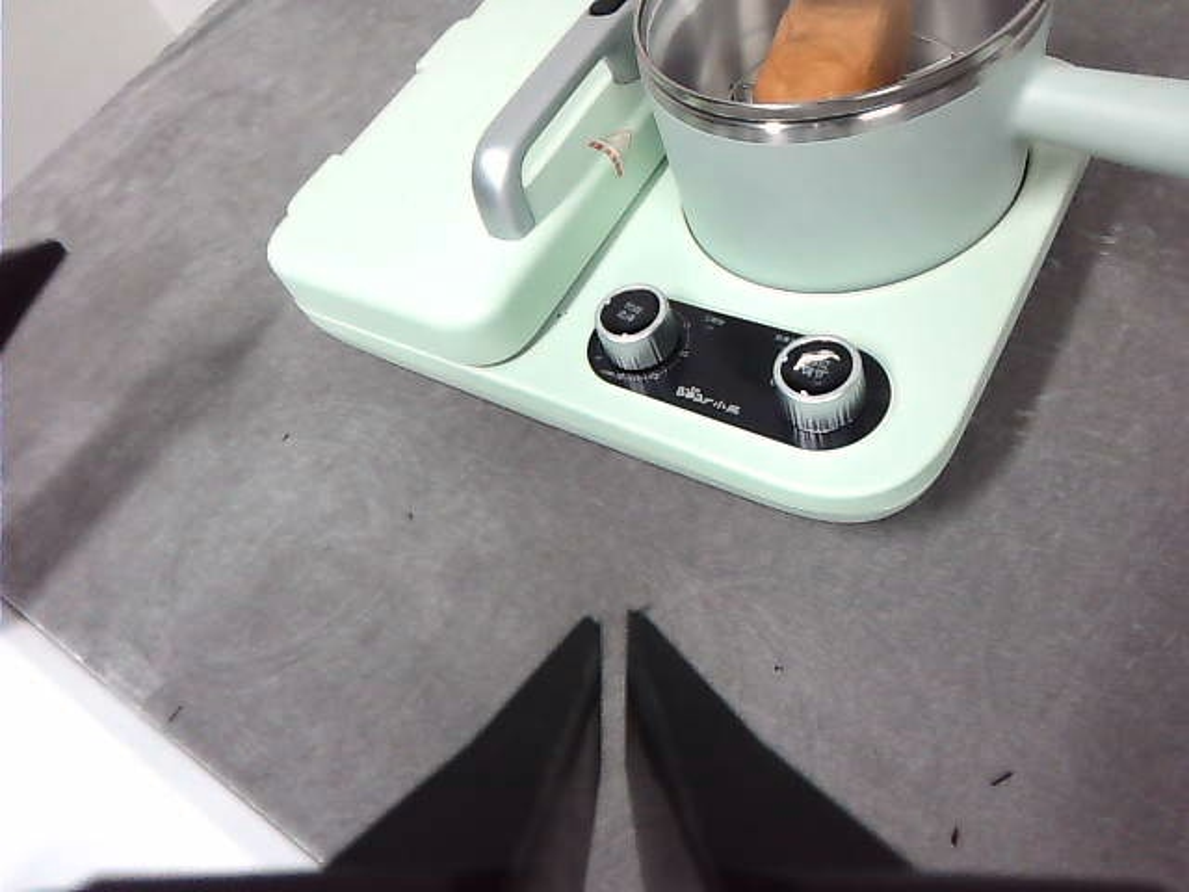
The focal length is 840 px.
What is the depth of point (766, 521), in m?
0.37
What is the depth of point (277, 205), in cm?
61.7
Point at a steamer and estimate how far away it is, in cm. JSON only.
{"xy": [836, 175], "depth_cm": 30.5}
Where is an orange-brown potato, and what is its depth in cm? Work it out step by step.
Position in the image: (831, 47)
Endpoints: (768, 52), (905, 52)
Size in the image = 905 - 768 = 137 px
Real size ~ 5.3 cm
Depth = focal length * real size / size in the image = 840 * 5.3 / 137 = 32.5 cm
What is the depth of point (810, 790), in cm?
7.6
